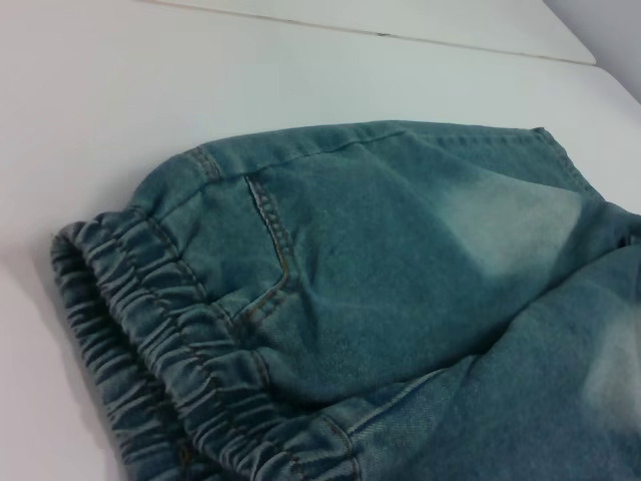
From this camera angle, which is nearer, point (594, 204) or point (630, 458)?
point (630, 458)

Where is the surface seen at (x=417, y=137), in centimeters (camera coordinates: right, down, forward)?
(7.8, -8.0, 46.1)

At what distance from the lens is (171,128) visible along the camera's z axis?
348mm

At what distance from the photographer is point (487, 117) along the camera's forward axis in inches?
22.31

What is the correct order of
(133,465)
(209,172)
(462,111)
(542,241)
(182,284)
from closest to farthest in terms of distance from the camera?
1. (133,465)
2. (182,284)
3. (209,172)
4. (542,241)
5. (462,111)

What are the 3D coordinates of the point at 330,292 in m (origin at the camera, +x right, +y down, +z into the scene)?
(0.009, 0.026, 0.322)

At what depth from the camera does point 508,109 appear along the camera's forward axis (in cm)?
60.3

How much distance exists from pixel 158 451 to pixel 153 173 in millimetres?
134

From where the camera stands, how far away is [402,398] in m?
0.290

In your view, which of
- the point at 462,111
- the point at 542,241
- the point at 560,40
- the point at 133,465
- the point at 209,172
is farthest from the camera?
the point at 560,40

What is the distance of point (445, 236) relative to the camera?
1.332ft

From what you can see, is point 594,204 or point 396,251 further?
point 594,204

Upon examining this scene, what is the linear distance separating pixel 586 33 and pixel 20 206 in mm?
860

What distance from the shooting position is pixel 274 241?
0.325m

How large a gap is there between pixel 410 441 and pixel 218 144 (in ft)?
0.603

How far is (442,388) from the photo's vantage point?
30.3 centimetres

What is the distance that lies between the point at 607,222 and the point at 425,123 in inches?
6.52

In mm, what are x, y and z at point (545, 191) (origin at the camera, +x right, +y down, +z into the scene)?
(188, -42, 499)

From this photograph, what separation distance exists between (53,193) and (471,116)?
38.5 cm

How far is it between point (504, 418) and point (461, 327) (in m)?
0.058

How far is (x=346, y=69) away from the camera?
0.490 m

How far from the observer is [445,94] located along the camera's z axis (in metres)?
0.553

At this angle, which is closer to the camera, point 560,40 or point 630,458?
point 630,458
